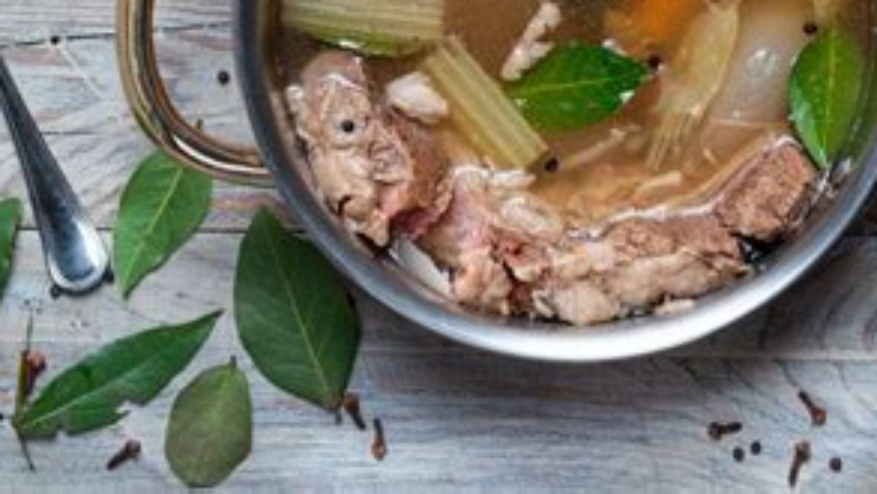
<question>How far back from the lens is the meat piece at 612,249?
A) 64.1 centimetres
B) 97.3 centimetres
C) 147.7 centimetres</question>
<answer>B</answer>
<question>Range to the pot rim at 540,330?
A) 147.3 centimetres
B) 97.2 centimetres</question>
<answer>B</answer>
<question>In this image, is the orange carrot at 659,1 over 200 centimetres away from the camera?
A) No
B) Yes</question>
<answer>A</answer>
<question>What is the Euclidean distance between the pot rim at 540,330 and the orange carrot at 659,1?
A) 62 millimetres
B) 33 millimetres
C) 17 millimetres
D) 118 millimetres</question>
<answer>D</answer>
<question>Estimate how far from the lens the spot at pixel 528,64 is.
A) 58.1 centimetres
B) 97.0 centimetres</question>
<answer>B</answer>
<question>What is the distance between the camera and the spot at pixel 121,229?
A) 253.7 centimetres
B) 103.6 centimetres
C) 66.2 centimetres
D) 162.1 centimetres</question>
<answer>B</answer>
